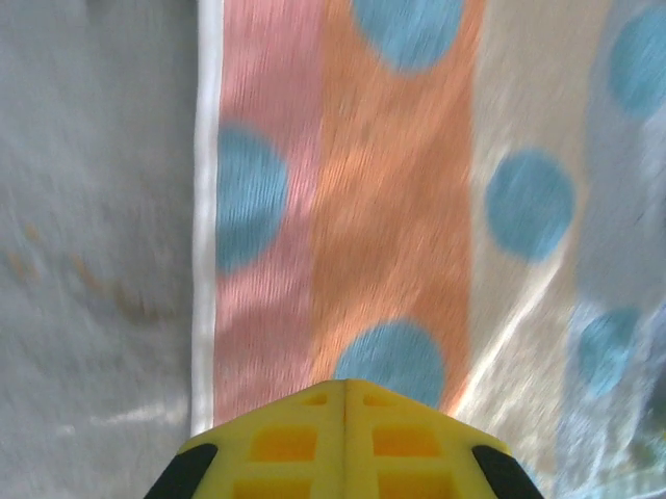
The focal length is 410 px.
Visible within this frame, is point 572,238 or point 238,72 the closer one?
point 238,72

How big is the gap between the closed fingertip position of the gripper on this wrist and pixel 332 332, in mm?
52

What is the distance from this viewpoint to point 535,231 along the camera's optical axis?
0.577 feet

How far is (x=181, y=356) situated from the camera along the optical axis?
126 mm

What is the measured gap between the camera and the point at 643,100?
0.640ft

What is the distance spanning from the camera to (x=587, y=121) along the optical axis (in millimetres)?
183

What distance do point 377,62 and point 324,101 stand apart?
2.5 centimetres

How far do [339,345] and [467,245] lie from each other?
0.065 metres

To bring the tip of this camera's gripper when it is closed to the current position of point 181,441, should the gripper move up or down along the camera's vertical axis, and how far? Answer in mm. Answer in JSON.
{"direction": "down", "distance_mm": 26}

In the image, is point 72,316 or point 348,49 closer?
point 72,316

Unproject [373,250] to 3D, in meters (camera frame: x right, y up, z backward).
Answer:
(0.013, 0.000, -0.147)

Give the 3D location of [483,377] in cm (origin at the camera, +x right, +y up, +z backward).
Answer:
(6.2, -5.4, -17.2)

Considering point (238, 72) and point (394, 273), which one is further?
point (394, 273)

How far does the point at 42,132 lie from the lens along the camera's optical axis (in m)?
0.108

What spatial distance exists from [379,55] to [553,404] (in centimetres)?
17.2

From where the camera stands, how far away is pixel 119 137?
0.115 meters

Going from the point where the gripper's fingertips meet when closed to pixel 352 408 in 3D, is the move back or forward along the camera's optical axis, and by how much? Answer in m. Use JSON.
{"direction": "back", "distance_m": 0.017}

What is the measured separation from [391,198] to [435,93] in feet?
0.142

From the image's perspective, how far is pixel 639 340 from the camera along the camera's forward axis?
21.0 centimetres

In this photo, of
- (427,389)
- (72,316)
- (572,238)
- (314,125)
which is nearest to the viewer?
(72,316)

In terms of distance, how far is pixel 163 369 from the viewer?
124 mm

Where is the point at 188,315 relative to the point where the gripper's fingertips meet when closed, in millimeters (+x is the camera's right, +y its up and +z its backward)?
(-47, 15, -33)

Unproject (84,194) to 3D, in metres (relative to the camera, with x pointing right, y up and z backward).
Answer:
(-0.070, 0.015, -0.113)

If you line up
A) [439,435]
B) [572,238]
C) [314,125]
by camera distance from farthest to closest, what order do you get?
[572,238], [314,125], [439,435]

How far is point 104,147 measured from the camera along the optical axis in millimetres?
113

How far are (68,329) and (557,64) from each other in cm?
20.7
